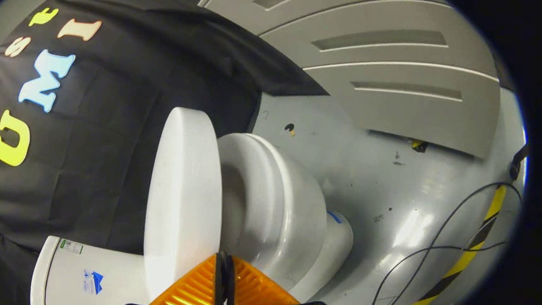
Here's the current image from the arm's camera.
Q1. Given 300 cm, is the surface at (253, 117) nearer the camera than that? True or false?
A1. True.

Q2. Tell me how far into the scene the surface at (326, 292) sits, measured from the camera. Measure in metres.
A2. 0.365

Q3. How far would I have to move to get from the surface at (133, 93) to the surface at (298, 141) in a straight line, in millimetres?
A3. 784

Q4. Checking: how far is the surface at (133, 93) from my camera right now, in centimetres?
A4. 78.3

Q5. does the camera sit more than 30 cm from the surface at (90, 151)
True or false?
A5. True.

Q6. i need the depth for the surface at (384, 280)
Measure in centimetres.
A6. 30.3

